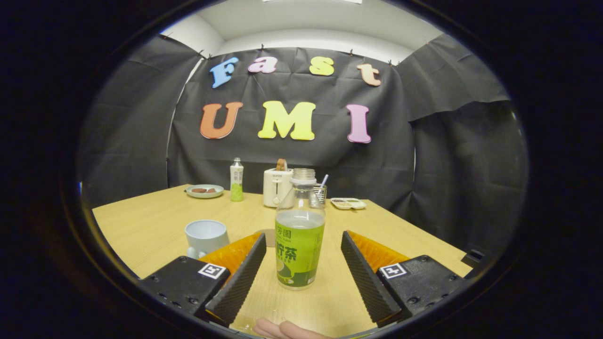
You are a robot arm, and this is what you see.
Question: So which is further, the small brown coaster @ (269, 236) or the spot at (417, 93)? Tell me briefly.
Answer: Probably the spot at (417, 93).

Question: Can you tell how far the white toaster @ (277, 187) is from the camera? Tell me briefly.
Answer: 572 mm, roughly.

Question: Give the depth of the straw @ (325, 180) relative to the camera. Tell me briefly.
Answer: Maybe 707 mm.

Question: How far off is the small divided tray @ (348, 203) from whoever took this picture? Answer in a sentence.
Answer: It's roughly 666 mm from the lens.

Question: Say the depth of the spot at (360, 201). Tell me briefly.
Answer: Maybe 698 mm.

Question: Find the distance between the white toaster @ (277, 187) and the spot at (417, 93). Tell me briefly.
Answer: approx 1151 mm

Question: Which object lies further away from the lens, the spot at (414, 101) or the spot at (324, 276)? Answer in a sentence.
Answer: My answer is the spot at (414, 101).

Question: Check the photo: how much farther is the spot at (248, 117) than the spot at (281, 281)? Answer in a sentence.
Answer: I'd say 707 mm.

